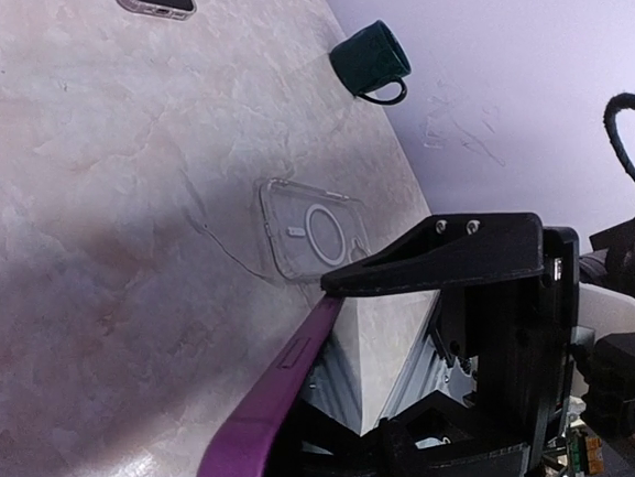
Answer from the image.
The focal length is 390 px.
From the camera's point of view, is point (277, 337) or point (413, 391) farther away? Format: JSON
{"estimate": "point (413, 391)"}

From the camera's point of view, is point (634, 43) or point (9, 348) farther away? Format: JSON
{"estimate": "point (634, 43)"}

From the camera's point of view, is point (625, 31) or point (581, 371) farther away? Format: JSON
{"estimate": "point (625, 31)"}

